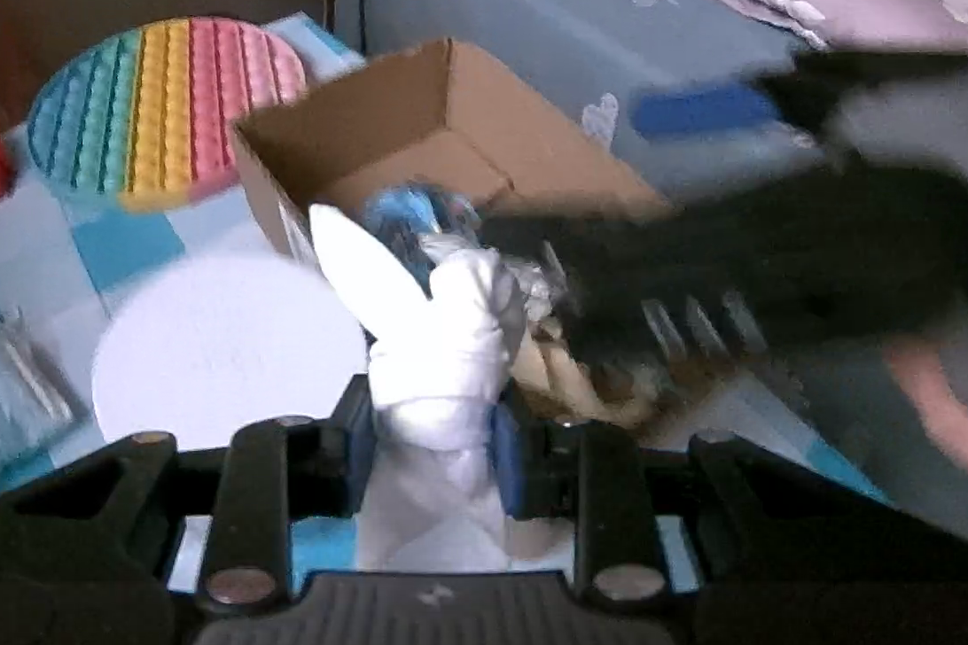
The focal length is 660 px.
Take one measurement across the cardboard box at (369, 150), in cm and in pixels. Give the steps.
Physical size: about 15.5 cm
Opposite edges: (239, 169), (571, 122)
Apparent size = sqrt((571 - 239)^2 + (169 - 122)^2) = 335 px
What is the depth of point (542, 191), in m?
0.34
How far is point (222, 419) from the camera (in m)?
0.20
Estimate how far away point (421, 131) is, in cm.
37.9
